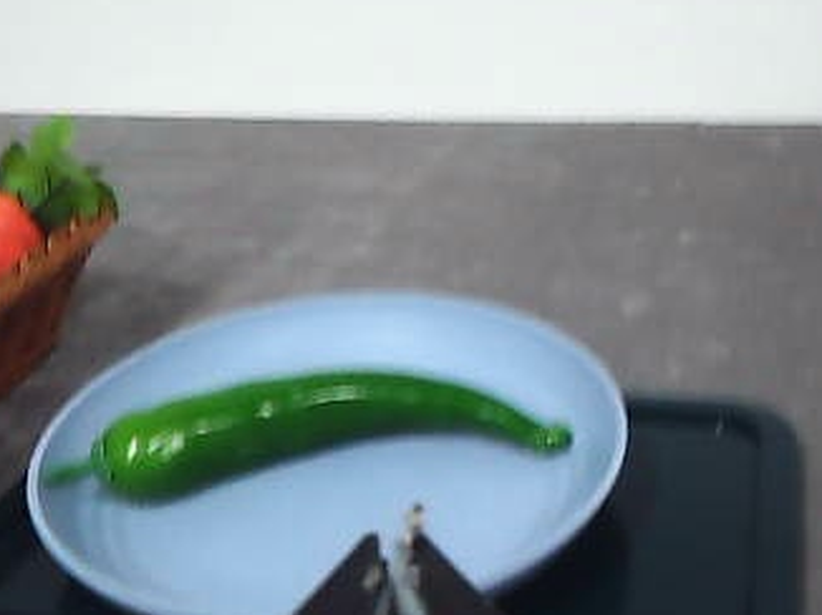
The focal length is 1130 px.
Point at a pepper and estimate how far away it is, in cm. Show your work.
Pixel: (308, 422)
Edges: (91, 454), (509, 403)
Size in pixels = sqrt((509 - 91)**2 + (454 - 403)**2) = 421 px
Actual size ~ 14.6 cm
Distance = focal length * actual size / size in pixels = 1130 * 14.6 / 421 = 39.2 cm
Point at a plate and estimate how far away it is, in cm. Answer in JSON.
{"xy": [298, 550], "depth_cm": 36.6}
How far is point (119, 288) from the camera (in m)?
0.58
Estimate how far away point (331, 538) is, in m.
0.37
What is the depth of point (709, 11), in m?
0.70
